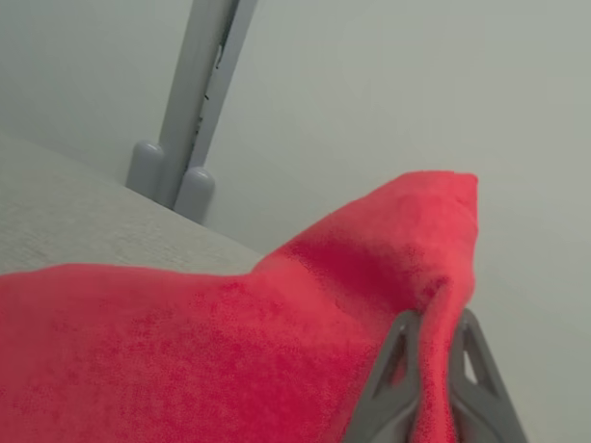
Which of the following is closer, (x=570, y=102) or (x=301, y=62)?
(x=570, y=102)

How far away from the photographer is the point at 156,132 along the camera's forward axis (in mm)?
692

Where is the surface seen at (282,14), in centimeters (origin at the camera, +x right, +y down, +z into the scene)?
(-1.0, -23.0, 57.8)

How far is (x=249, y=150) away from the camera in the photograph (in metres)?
0.66

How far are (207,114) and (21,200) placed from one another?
35.6 centimetres

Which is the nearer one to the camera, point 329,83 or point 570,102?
point 570,102

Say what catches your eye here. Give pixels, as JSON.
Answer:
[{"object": "red garment", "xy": [97, 412]}]

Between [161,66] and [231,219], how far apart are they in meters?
0.20

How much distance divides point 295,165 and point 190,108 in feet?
0.48

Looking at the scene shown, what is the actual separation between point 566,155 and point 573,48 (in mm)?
119

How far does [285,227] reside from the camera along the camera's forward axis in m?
0.68

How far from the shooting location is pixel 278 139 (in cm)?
63.7

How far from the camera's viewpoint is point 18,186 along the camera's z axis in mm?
340

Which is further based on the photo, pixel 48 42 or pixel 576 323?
pixel 48 42

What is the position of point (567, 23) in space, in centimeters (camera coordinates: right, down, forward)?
(28.6, -21.7, 47.7)

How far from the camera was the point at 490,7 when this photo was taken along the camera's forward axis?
499 millimetres

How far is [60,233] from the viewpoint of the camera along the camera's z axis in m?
0.32

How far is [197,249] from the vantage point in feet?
1.18
